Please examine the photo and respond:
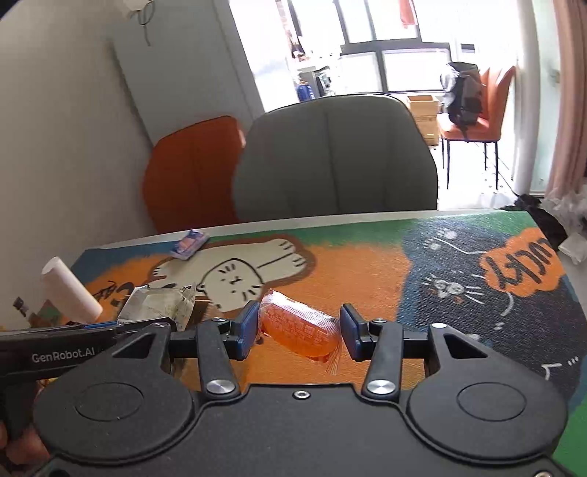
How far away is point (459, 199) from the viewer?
161.1 cm

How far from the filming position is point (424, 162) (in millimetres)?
513

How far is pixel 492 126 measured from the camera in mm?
1288

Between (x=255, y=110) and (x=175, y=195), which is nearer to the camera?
(x=255, y=110)

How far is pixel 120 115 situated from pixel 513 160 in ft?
7.400

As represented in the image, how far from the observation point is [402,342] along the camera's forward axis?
3.25 inches

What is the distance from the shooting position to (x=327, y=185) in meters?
0.661

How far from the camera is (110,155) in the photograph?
81.3 cm

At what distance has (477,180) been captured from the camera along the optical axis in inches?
66.58

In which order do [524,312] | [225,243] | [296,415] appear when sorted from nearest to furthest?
[296,415] < [524,312] < [225,243]

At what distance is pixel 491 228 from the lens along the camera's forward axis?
0.368 metres

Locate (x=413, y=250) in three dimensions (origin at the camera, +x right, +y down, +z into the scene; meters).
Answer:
(0.165, 0.010, 0.382)

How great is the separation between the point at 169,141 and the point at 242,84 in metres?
0.341

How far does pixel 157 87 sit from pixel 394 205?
3.025ft

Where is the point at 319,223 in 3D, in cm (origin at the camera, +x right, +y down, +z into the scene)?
(3.2, -3.4, 48.6)

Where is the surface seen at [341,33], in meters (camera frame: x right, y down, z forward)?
(0.424, -2.224, 2.275)

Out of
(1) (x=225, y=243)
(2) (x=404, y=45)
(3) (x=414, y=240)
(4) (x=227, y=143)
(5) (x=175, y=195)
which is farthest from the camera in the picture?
(2) (x=404, y=45)

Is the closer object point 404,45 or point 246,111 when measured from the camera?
point 246,111

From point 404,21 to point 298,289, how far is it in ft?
7.905

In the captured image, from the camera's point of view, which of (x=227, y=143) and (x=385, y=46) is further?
(x=385, y=46)

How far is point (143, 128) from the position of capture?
951 mm

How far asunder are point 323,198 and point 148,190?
66.3cm

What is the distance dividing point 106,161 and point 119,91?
303mm
